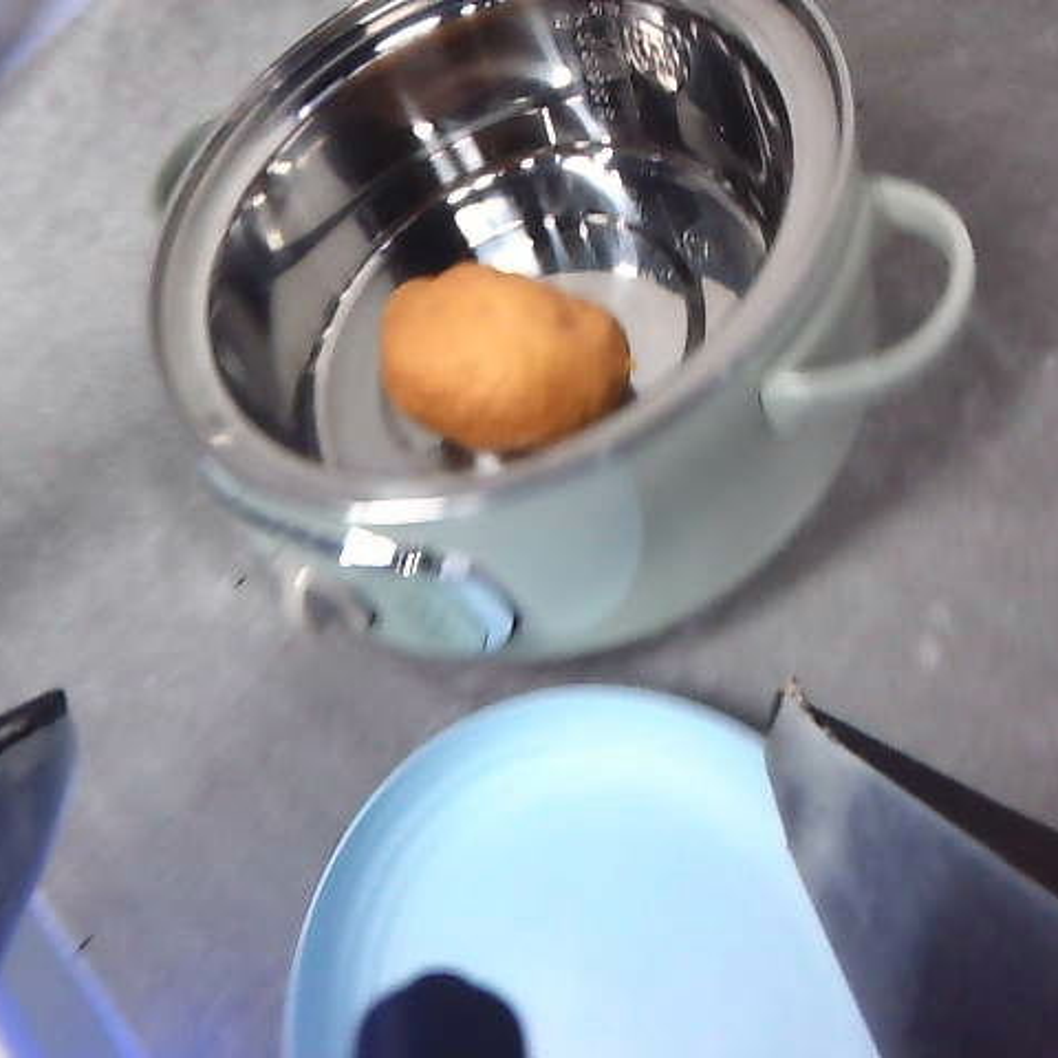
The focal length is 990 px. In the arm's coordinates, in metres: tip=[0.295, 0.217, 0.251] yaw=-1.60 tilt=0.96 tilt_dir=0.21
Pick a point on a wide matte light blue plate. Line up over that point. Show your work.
Wide matte light blue plate: at (585, 884)
Where the gripper would land: (644, 965)
Error right in the picture ≈ -0.018 m
Error up in the picture ≈ 0.025 m
Picture right, in the arm's axes = (cos(yaw), sin(yaw)) = (cos(-1.60), sin(-1.60)) = (-0.029, -1.000)
Picture up, in the arm's axes = (-sin(yaw), cos(yaw)) = (1.000, -0.029)
Move = error right * picture right + error up * picture up = -0.018 * (-0.029, -1.000) + 0.025 * (1.000, -0.029) = (0.026, 0.017) m
New position = tip + move = (0.295, 0.217) + (0.026, 0.017) = (0.321, 0.234) m
Length of the move = sqrt(0.026^2 + 0.017^2) = 0.031 m
Already lined up (within 0.02 m)? 0.031 >= 0.02, so no
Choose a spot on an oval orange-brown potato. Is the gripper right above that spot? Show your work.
Oval orange-brown potato: at (501, 360)
Where the gripper would land: (644, 965)
Error right in the picture ≈ -0.015 m
Error up in the picture ≈ 0.170 m
Picture right, in the arm's axes = (cos(yaw), sin(yaw)) = (cos(-1.60), sin(-1.60)) = (-0.029, -1.000)
Picture up, in the arm's axes = (-sin(yaw), cos(yaw)) = (1.000, -0.029)
Move = error right * picture right + error up * picture up = -0.015 * (-0.029, -1.000) + 0.170 * (1.000, -0.029) = (0.170, 0.010) m
New position = tip + move = (0.295, 0.217) + (0.170, 0.010) = (0.465, 0.227) m
Length of the move = sqrt(0.170^2 + 0.010^2) = 0.170 m
Lined up (within 0.02 m)? 0.170 >= 0.02, so no
